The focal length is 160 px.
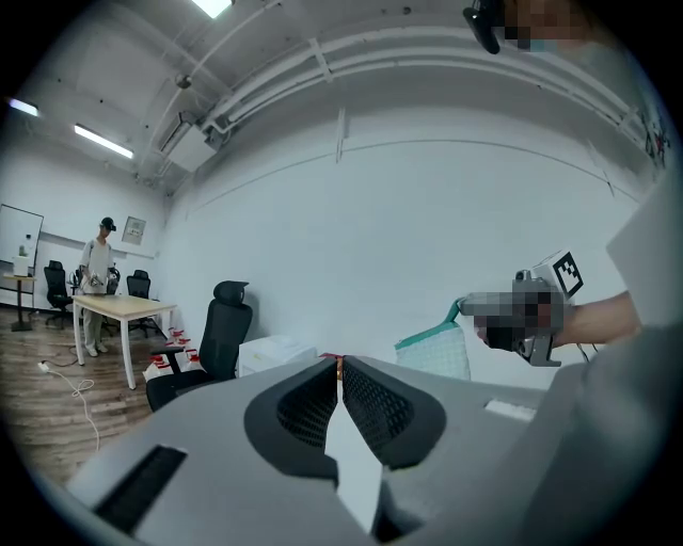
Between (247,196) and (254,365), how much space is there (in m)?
1.49

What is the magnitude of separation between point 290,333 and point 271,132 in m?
2.22

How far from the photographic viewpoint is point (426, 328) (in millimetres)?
707

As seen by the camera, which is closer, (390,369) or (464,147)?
(390,369)

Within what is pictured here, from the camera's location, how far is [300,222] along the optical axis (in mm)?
1064

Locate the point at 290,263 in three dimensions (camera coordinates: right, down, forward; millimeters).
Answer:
(-330, -77, 1042)

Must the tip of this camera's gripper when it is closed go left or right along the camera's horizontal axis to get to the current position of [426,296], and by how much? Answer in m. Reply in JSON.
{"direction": "right", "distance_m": 0.408}

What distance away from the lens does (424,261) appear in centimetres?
75.4

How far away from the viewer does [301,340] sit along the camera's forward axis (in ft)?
3.06

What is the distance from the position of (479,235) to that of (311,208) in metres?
1.02

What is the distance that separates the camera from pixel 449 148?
0.76 m

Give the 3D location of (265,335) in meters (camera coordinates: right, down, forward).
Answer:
(-0.533, 0.424, 1.045)

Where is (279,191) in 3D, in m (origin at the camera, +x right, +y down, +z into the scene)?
(-0.509, -0.698, 1.203)

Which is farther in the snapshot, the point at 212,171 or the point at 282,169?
the point at 212,171

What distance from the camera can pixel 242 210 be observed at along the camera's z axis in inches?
53.45

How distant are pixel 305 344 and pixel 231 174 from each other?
2.22 metres

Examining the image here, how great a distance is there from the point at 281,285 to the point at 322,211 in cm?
56.1

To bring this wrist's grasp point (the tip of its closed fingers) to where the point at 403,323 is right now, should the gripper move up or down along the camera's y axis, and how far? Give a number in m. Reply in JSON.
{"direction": "down", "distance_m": 0.185}

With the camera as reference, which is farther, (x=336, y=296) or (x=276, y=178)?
(x=276, y=178)

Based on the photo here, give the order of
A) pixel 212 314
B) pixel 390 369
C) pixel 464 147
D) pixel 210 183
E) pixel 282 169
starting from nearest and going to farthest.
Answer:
pixel 390 369 < pixel 464 147 < pixel 212 314 < pixel 282 169 < pixel 210 183

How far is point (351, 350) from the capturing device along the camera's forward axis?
82.3 cm

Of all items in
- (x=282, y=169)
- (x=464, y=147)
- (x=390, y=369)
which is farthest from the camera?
(x=282, y=169)

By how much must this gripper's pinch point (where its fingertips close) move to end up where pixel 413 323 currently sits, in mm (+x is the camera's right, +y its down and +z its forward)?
(347, 182, 623)

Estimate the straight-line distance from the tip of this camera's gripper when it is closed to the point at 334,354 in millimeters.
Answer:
841

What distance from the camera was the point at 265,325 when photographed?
1.05 m

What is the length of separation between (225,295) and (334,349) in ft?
2.73

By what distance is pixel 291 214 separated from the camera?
1105 millimetres
